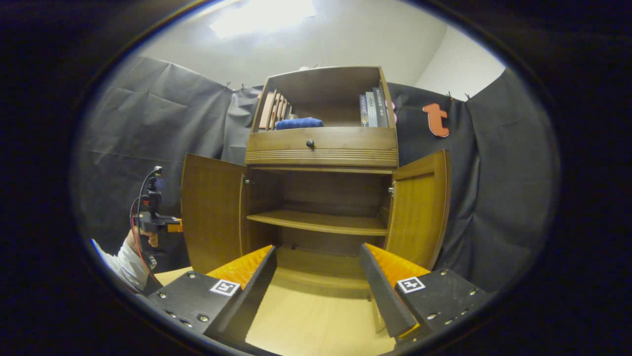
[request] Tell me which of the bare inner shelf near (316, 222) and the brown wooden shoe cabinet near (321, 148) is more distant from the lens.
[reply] the bare inner shelf
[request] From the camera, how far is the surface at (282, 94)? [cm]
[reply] 81.3 centimeters
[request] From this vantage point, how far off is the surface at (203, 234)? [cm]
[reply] 36.9 centimeters
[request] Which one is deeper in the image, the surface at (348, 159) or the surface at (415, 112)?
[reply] the surface at (415, 112)
